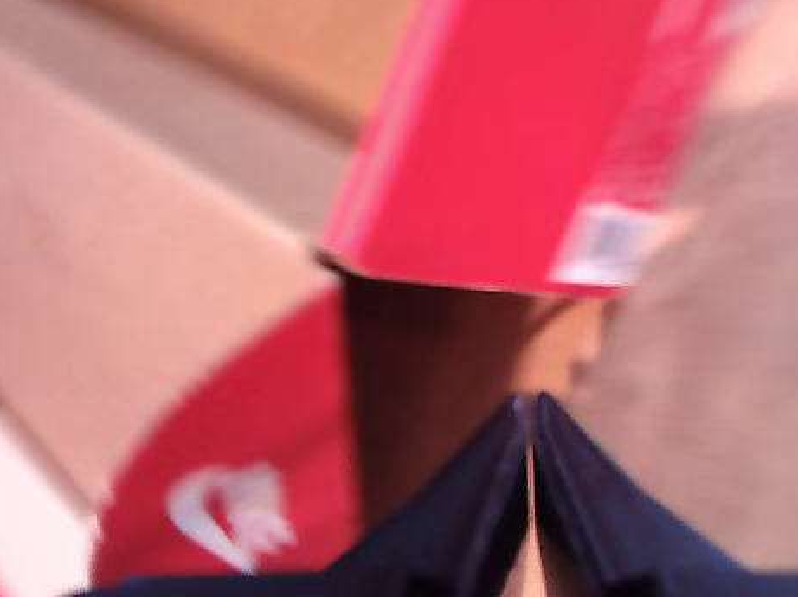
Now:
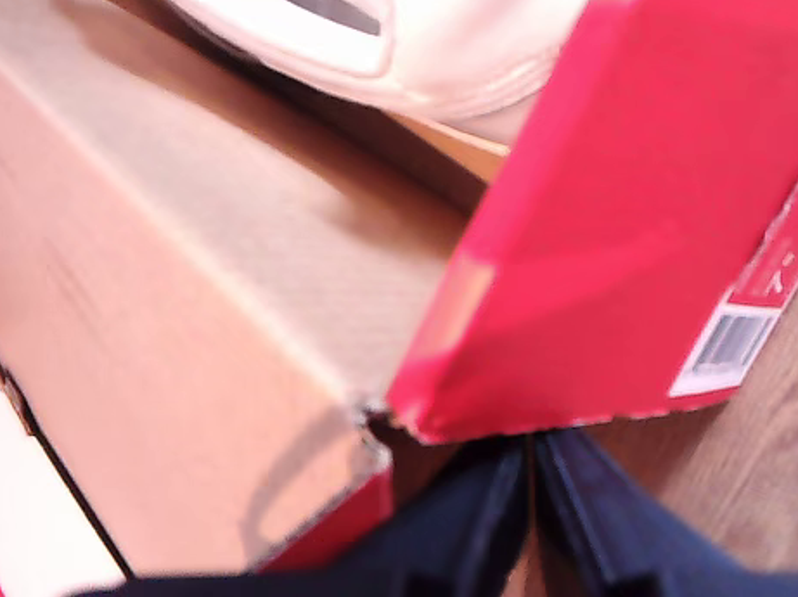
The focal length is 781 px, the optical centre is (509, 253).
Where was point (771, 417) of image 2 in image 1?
[645, 292]
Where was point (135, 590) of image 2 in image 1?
on the gripper
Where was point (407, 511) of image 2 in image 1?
on the gripper
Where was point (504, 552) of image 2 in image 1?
on the gripper
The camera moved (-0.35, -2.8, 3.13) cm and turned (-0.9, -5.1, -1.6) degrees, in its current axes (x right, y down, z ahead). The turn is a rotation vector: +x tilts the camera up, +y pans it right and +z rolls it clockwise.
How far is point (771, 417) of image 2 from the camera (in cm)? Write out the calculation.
In image 1: (645, 292)
Lens distortion: small
Without the rotation = (645, 292) rotated by (0.9, 5.1, 1.6) degrees = (717, 285)
Disparity in y = 285 − 417 = -132 px
Pixels from centre = 285 − 253 = 32 px
Depth = (focal length × move down − pixels from centre × move ahead) / disparity = (781 × (-2.8) − 32 × 3.13) / (-132) = (-2186.8 − 100.16) / (-132) = -2286.96 / (-132) = 17.3 cm
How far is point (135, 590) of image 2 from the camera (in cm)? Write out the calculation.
In image 1: it moves with the camera, so can't triangulate
Depth by eye ≈ 5.8 cm
